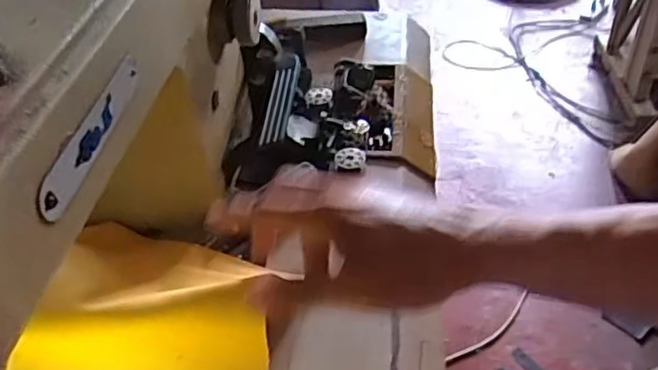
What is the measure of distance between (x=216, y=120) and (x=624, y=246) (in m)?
0.29

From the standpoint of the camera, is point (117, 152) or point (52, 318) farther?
point (52, 318)

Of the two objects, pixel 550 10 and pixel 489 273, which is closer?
pixel 489 273

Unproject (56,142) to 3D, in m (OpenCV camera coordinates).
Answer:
(-0.110, -0.017, 0.259)

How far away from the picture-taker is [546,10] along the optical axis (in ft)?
7.82

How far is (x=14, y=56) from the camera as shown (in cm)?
26.4

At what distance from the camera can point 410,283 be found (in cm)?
33.8

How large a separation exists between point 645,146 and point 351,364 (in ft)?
4.33

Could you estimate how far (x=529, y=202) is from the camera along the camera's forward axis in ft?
5.38

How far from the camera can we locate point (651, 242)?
37.9 cm

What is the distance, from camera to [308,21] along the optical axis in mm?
686

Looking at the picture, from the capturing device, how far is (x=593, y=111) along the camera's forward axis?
1.91 meters

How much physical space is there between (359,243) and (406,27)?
0.42 metres

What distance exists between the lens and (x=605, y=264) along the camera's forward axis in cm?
36.7

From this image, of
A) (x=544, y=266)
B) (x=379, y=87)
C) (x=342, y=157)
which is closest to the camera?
(x=544, y=266)

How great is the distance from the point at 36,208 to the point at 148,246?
22.7 centimetres

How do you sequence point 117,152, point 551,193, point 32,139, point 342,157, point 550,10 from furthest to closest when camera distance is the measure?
point 550,10 → point 551,193 → point 342,157 → point 117,152 → point 32,139

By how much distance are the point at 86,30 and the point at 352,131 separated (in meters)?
0.31

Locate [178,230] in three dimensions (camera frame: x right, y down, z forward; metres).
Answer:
(-0.115, 0.035, 0.494)

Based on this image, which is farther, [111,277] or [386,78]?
[386,78]

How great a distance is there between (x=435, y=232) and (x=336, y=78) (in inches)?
12.46

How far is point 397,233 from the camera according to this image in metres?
0.34

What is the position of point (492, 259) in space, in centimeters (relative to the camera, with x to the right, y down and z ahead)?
(8.7, 3.9, 34.2)
